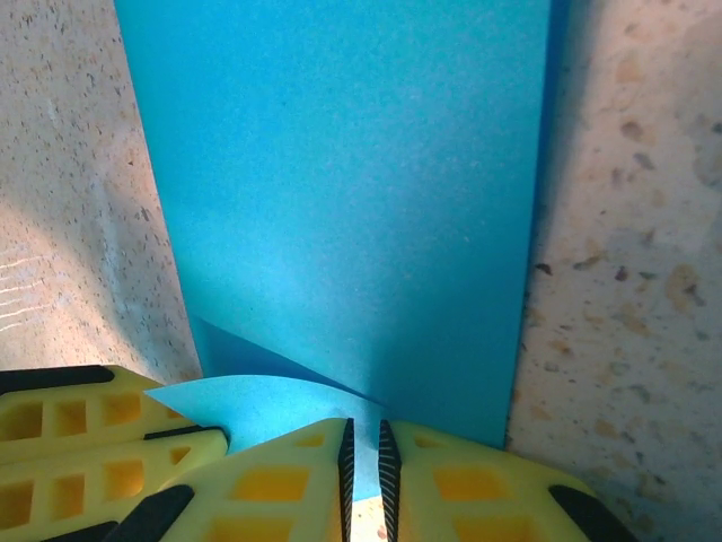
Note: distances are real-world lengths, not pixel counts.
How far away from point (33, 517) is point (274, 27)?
0.121m

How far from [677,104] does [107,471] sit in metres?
0.140

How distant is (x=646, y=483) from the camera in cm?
6.2

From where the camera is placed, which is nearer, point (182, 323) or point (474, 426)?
point (474, 426)

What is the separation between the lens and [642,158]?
5.2 cm

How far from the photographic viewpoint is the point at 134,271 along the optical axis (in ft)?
0.519

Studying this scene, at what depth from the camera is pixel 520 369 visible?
70mm

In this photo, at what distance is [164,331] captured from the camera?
0.510 ft

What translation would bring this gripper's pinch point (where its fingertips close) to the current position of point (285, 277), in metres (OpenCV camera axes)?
(-0.019, -0.034, 0.008)

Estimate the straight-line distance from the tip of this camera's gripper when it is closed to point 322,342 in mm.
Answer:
23

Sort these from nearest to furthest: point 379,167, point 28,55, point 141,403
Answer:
point 379,167 → point 141,403 → point 28,55

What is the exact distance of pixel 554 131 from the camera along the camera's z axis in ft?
0.187

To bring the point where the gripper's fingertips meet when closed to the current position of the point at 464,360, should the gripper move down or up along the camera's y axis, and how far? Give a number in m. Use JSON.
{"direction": "up", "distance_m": 0.020}

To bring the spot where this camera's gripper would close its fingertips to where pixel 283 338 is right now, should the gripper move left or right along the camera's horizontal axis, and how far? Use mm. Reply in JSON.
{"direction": "left", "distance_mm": 21}

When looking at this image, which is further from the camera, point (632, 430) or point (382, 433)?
point (382, 433)

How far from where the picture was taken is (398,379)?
86 millimetres

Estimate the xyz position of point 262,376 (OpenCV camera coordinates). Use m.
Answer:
(-0.026, 0.026, 0.112)

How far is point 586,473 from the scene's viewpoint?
6.7cm

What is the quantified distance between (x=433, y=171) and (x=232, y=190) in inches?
2.17

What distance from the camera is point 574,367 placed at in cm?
6.4

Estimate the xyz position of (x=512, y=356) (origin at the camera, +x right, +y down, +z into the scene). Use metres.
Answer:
(0.024, 0.013, 0.069)

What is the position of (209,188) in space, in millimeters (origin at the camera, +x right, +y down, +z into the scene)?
(-38, -22, 110)

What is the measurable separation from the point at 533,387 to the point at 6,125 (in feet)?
0.858

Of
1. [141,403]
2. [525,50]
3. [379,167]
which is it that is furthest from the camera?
[141,403]

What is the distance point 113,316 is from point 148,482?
0.303 ft

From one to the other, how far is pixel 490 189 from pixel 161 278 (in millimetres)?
118

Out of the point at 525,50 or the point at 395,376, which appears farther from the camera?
the point at 395,376
